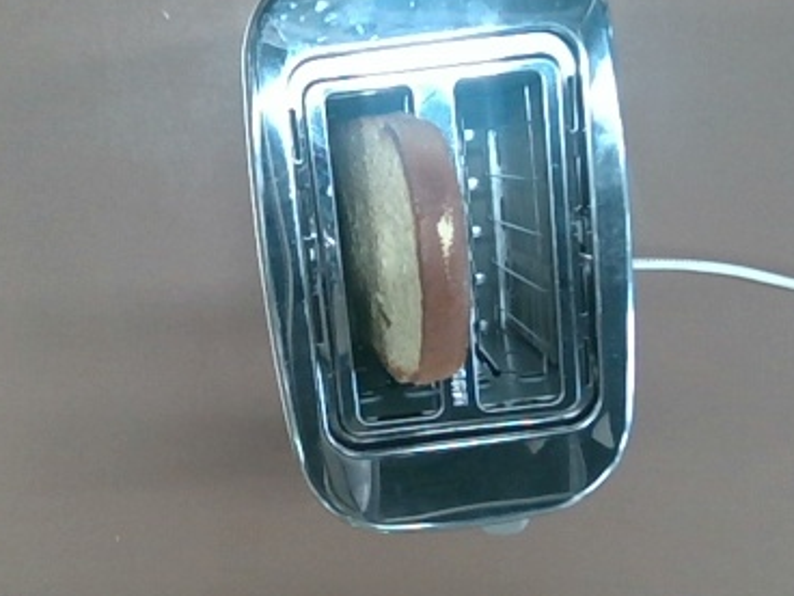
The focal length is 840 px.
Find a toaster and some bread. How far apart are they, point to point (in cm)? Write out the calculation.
Toaster: pixel (473, 35), depth ~ 32.9 cm
Bread: pixel (400, 204), depth ~ 30.8 cm
Offset in the image plane ~ 7.6 cm
Depth offset = 32.9 - 30.8 = 2.1 cm
Distance = sqrt(offset in the image plane**2 + depth offset**2) = sqrt(7.6**2 + 2.1**2) = 7.9 cm
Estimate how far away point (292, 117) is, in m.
0.337
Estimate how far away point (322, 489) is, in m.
0.368
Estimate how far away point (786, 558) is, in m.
0.568
